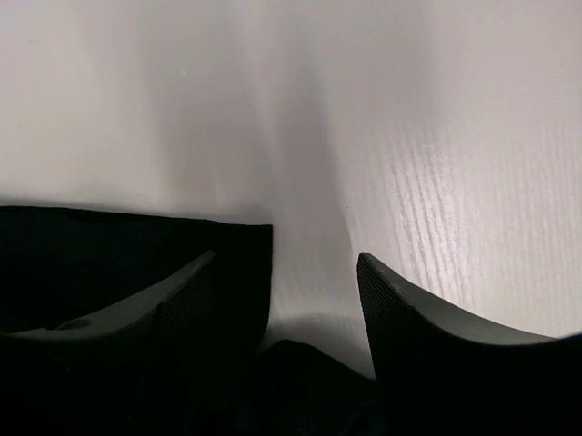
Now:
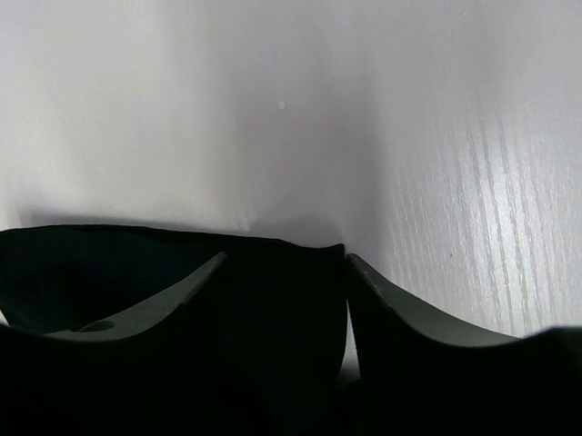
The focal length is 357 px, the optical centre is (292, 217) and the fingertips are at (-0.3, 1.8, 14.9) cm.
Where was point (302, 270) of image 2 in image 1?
[229, 246]
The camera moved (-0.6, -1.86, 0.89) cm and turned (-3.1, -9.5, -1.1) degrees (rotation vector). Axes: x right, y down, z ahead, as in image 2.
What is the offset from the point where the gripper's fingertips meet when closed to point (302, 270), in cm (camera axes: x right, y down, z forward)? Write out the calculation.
Same point in image 1: (229, 246)
Lens distortion: small
Without the rotation = (229, 246) rotated by (3.1, 9.5, 1.1) degrees = (289, 226)
Disparity in y = 226 - 270 = -44 px
Pixels from centre = 226 - 217 = 9 px
Depth = (focal length · move down - pixels from centre · move ahead) / disparity = (357 · (-1.86) - 9 · 0.89) / (-44) = (-664.02 - 8.01) / (-44) = -672.03 / (-44) = 15.3 cm
Right of the camera = (x - centre x) · depth / focal length = (302 - 292) · 15.3 / 357 = 0.4 cm
Down from the camera = (y - centre y) · depth / focal length = (270 - 217) · 15.3 / 357 = 2.3 cm
Offset = (right, down, depth) - fingertips = (0.4, 2.3, 15.3) - (-0.3, 1.8, 14.9) = (0.7, 0.5, 0.4) cm
Between the fingers? yes
